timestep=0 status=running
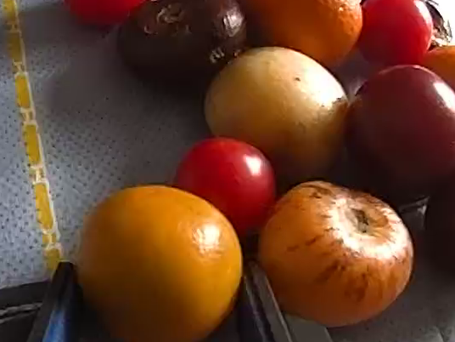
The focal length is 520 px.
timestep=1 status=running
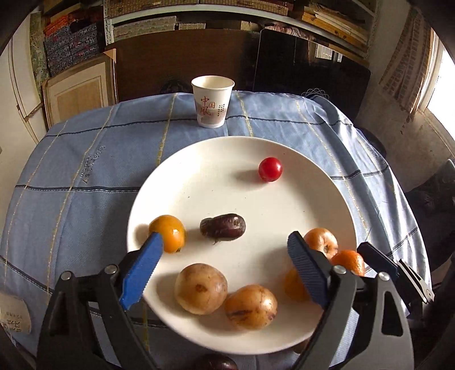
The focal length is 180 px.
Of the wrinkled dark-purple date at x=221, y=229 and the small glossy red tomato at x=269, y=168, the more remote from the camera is the small glossy red tomato.
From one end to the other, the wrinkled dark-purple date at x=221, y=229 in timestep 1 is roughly 4.5 centimeters.
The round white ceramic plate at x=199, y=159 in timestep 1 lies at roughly 22.3 centimeters from the camera.
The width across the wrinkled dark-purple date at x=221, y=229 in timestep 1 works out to 2.5 centimeters.
